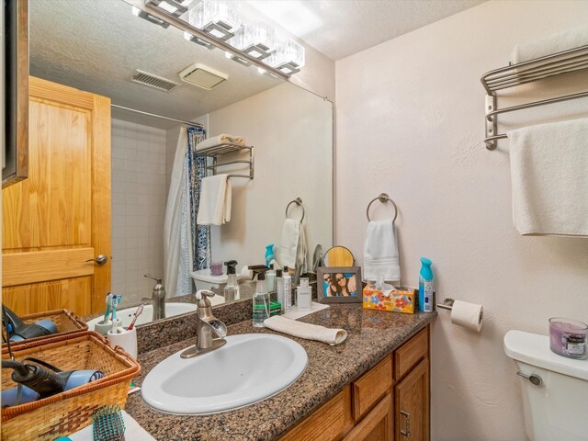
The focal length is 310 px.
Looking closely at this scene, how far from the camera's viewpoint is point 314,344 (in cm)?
106

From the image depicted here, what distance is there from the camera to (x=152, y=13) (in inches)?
42.2

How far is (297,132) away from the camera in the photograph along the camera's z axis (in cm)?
170

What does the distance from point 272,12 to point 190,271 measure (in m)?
1.19

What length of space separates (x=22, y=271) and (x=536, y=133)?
1661 millimetres

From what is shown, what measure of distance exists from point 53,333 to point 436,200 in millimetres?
1510

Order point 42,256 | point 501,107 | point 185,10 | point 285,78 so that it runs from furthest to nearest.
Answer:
point 285,78
point 501,107
point 185,10
point 42,256

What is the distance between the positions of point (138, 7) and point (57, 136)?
0.52 m

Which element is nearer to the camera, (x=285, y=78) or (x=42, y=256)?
(x=42, y=256)

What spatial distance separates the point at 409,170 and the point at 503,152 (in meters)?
0.39

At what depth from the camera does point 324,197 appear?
71.3 inches

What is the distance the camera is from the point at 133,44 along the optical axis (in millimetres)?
1060

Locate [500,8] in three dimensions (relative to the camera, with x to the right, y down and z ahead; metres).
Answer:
(0.86, -0.88, 1.30)

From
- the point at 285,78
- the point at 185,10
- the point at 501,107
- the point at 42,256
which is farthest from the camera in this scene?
the point at 285,78

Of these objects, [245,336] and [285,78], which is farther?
[285,78]

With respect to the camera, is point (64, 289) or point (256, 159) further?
point (256, 159)

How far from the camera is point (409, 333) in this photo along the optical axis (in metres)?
1.22

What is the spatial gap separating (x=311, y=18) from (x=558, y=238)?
139 cm

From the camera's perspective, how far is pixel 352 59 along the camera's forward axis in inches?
69.7

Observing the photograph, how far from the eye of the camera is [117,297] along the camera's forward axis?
98cm

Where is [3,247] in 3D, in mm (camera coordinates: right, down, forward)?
(-740, 69, 793)

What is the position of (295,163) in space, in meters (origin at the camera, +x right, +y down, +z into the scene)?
(0.01, -0.31, 1.69)

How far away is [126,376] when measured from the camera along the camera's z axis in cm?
60
